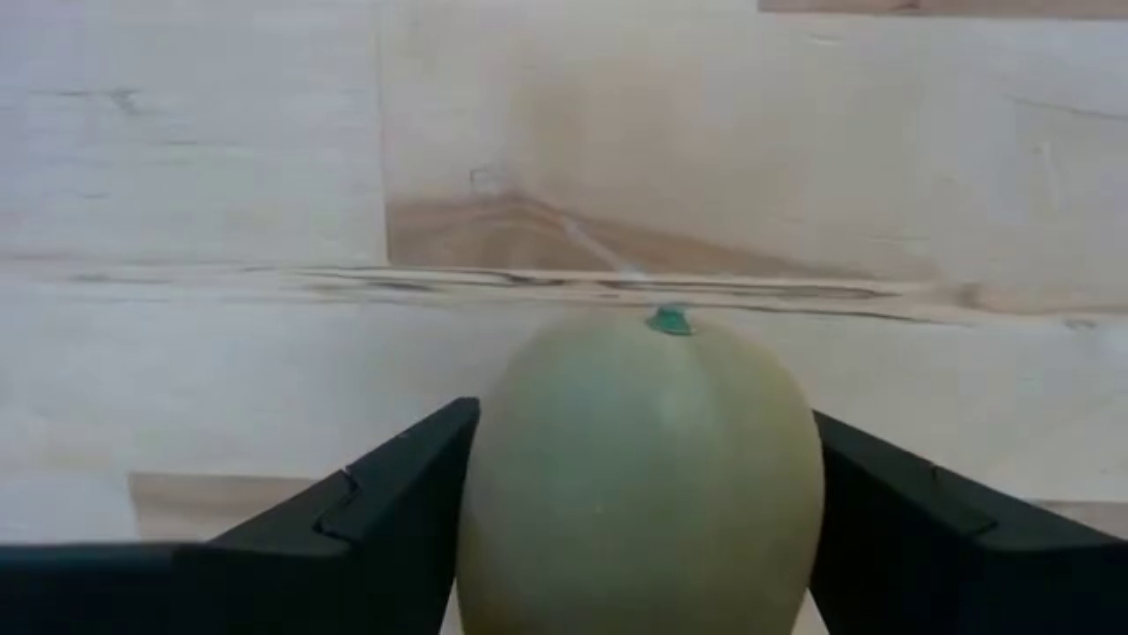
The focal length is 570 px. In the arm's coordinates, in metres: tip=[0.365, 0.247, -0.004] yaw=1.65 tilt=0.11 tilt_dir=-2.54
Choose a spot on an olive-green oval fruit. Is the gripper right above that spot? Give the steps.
Olive-green oval fruit: pixel (644, 440)
Where the gripper would land: (630, 415)
Gap right in the image ≈ 0.000 m
Gap up in the image ≈ 0.013 m (as if seen from straight overhead; perspective puts the point's pixel below the landing spot)
Image right, in the arm's axes = (cos(yaw), sin(yaw)) = (cos(1.65), sin(1.65)) = (-0.079, 0.997)
Image up, in the arm's axes = (-sin(yaw), cos(yaw)) = (-0.997, -0.079)
Move = gap right × image right + gap up × image up = 0.000 × (-0.079, 0.997) + 0.013 × (-0.997, -0.079) = (-0.013, -0.001) m
Target = tip + move = (0.365, 0.247) + (-0.013, -0.001) = (0.352, 0.246) m
Length of the move = √((-0.013)² + (-0.001)²) = 0.013 m
Lined up (within 0.02 m)? 0.013 < 0.02, so yes
